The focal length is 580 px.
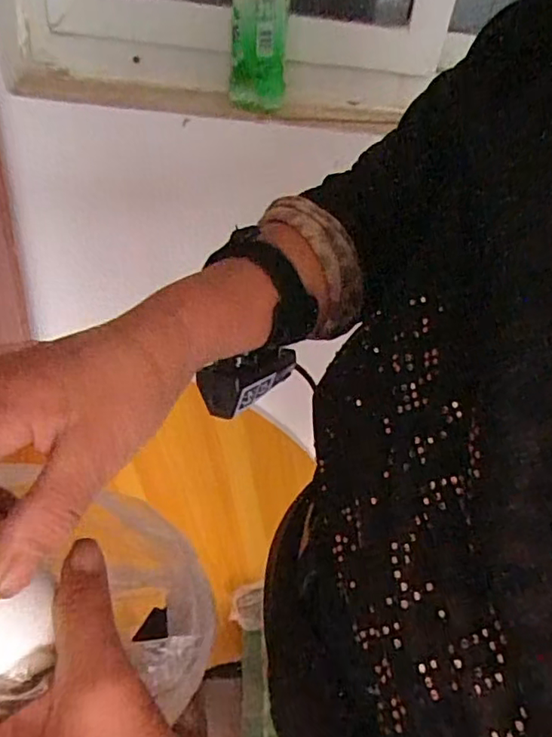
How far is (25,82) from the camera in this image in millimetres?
697

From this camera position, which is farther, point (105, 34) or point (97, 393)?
point (105, 34)

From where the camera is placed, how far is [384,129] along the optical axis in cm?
78.2

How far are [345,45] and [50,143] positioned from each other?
0.404 meters

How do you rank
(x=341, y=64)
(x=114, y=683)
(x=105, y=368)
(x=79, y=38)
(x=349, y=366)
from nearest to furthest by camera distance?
(x=114, y=683) < (x=105, y=368) < (x=349, y=366) < (x=79, y=38) < (x=341, y=64)

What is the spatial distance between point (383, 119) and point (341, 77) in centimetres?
8.1

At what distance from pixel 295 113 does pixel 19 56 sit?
1.122 ft

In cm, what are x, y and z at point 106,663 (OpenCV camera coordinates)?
(-6.2, 10.7, 21.8)

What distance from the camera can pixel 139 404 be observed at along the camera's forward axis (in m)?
0.249

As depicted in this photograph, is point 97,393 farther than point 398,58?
No

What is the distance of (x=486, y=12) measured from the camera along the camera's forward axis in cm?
81.9

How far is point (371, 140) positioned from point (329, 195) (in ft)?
1.453

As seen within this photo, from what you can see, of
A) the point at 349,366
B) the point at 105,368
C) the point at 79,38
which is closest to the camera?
the point at 105,368

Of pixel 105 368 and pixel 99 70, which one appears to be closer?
pixel 105 368

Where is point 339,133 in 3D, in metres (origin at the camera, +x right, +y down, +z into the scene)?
(0.084, -0.309, 0.747)

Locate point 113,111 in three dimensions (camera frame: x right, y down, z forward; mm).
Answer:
(-192, -304, 670)

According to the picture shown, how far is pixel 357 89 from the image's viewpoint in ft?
2.562

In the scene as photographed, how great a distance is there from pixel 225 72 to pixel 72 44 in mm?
196

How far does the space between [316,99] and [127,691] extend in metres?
0.739

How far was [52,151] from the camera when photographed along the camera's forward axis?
697 millimetres

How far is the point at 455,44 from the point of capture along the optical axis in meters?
0.805

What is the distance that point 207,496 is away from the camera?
1279 mm

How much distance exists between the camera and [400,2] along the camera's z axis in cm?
84.3
